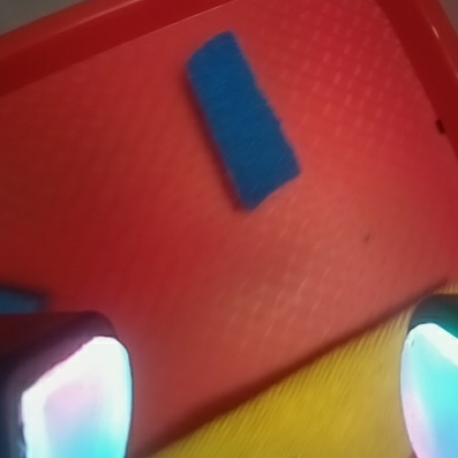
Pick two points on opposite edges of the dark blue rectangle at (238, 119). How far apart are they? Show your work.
Actual size ≈ 3.0 cm
Edge pixels: (210, 133), (269, 106)
Size in the image = √((269 - 210)² + (133 - 106)²) = 65 px
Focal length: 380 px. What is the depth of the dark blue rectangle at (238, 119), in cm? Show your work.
Distance = focal length · actual size / size in the image = 380 · 3.0 / 65 = 17.5 cm
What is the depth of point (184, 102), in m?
0.178
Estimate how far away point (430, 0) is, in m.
0.183
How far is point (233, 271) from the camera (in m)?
0.172
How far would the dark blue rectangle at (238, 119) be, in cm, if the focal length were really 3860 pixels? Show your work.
Distance = focal length · actual size / size in the image = 3860 · 3.0 / 65 = 178.2 cm
